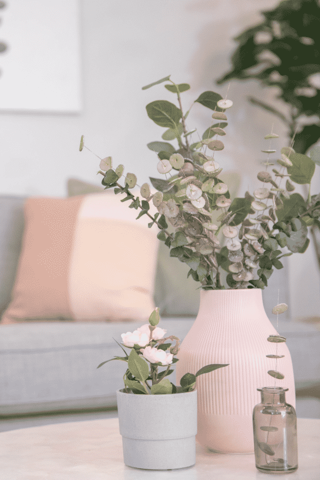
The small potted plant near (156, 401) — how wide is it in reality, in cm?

Looks like 15.8 centimetres.

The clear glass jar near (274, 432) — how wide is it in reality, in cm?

Looks like 5.7 centimetres.

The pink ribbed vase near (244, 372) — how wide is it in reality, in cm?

Looks like 17.0 centimetres.

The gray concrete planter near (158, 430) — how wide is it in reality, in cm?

Looks like 11.7 centimetres.

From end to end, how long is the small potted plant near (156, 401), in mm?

Roughly 222 millimetres at its longest.

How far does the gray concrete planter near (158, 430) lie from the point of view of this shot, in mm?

Somewhere near 1118 millimetres.

